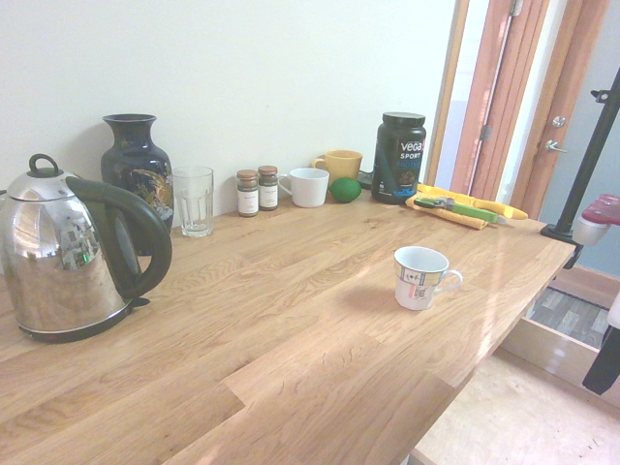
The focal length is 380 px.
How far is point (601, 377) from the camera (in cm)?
37.4
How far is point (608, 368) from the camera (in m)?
0.364
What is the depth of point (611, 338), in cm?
35.0
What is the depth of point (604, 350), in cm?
36.0
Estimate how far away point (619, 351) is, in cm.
35.0
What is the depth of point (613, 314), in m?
0.309
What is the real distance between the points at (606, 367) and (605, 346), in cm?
2.6
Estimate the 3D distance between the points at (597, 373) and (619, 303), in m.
0.114
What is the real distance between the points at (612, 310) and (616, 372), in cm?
9.7
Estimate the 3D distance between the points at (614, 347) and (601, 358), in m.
0.021
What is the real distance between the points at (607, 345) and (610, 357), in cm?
1.4
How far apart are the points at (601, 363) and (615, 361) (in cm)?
1.3
